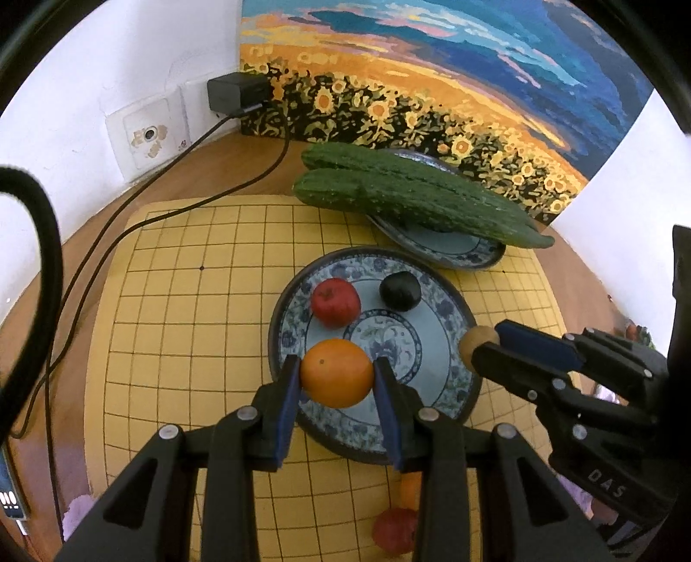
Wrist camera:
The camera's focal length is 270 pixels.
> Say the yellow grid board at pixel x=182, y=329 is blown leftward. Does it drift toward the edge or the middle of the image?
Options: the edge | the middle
the edge
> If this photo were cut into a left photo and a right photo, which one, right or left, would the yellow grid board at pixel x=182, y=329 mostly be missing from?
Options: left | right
right
